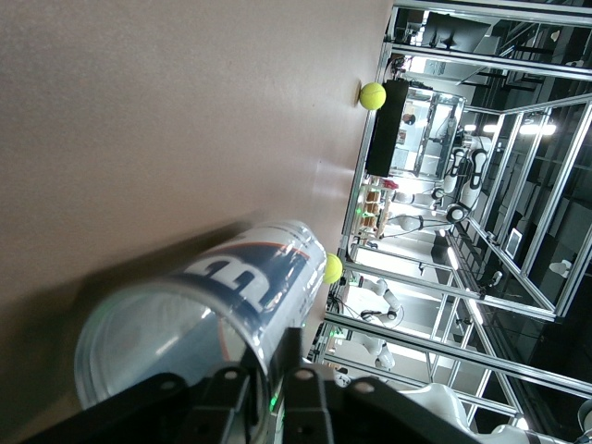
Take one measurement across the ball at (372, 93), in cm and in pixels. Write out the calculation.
Physical size ≈ 6.4 cm
Endpoints: (372, 82), (372, 109)
Size in the image = 109 - 82 = 27 px
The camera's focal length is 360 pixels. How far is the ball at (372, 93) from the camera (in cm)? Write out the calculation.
Distance from the camera = focal length · physical size / size in the image = 360 · 6.4 / 27 = 85.3 cm
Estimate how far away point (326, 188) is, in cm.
73.1
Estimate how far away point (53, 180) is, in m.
0.114
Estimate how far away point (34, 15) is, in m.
0.098
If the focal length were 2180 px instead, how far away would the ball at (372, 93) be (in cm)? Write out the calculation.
Distance from the camera = focal length · physical size / size in the image = 2180 · 6.4 / 27 = 516.7 cm
